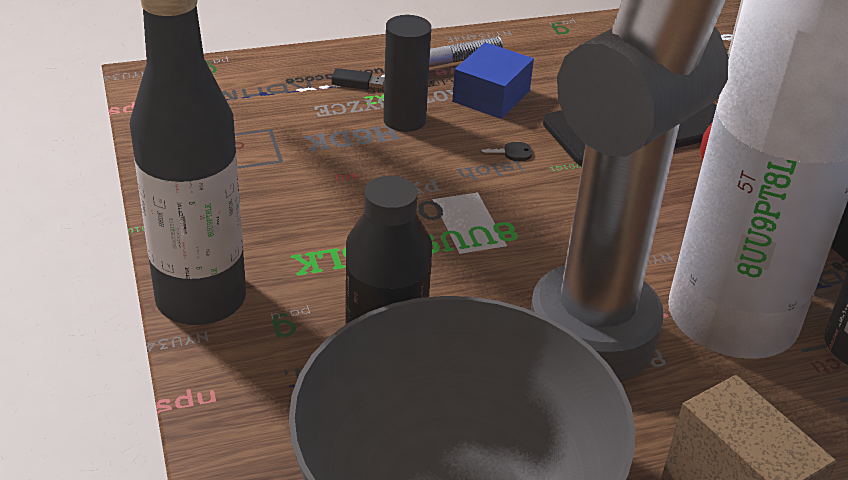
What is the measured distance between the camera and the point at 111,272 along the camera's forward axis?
195.9 cm

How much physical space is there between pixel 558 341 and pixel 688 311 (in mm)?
128

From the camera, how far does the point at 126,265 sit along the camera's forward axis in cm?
197.5

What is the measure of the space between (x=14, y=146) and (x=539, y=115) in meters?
1.588

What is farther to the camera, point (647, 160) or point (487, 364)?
point (487, 364)

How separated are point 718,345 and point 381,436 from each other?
23.1 cm

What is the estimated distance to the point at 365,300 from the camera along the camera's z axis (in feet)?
2.158

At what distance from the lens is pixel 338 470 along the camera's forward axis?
2.016 ft

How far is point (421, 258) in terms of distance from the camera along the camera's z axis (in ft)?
2.120

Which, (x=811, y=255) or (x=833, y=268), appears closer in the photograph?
(x=811, y=255)

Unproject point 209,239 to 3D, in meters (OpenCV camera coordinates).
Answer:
(-0.130, 0.000, 0.683)

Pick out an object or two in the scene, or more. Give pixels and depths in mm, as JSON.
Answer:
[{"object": "key", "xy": [512, 151], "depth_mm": 885}, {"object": "plug", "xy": [356, 79], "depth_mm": 946}]

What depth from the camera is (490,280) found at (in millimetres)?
771

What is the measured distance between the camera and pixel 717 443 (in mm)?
552

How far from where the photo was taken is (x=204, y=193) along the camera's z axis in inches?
26.01

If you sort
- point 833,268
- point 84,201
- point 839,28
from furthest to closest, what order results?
point 84,201, point 833,268, point 839,28

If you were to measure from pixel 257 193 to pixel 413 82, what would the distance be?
0.498ft

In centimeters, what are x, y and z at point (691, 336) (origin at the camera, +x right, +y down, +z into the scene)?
(17.5, 6.3, 73.4)
